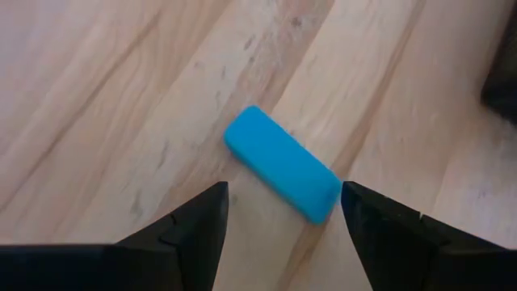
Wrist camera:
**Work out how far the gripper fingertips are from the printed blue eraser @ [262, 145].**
0.021 metres

